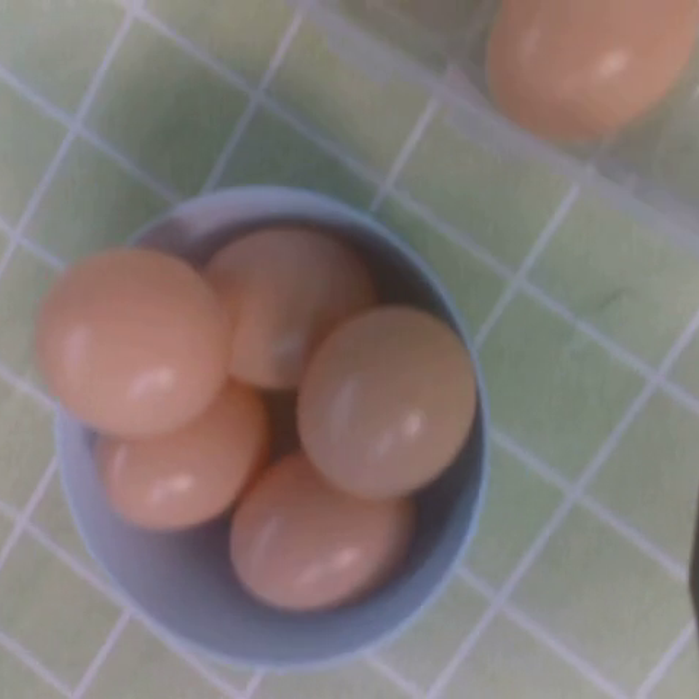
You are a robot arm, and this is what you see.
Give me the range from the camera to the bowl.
Approximately 25.1 centimetres.
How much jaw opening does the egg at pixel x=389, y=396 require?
4.3 centimetres, roughly.
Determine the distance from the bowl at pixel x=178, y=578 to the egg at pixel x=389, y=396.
9.4 centimetres
